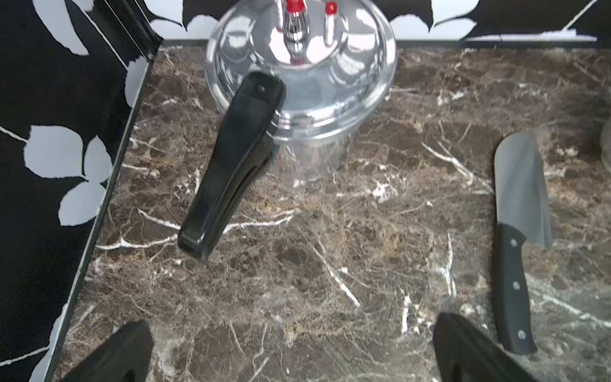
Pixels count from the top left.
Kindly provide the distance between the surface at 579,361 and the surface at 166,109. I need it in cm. About 62.2 centimeters apart.
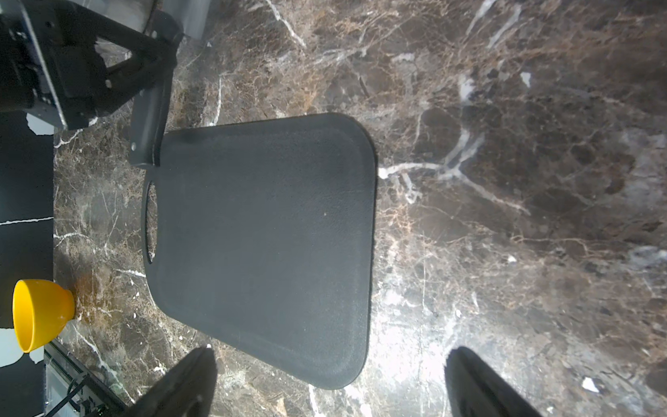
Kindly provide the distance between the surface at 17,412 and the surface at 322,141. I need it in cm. About 83.2 centimeters apart.
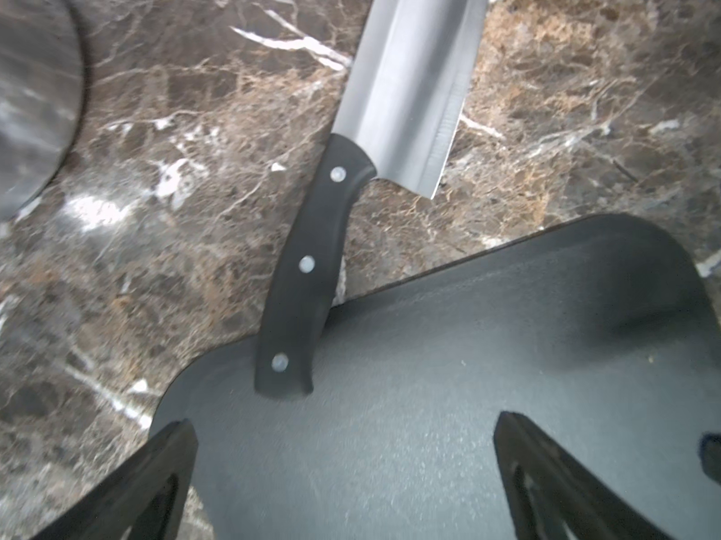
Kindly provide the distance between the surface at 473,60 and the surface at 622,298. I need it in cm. About 14.8 centimeters apart.
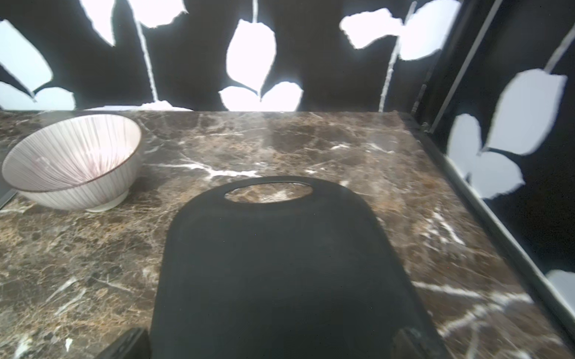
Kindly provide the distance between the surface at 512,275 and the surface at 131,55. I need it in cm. About 51.3 centimeters apart.
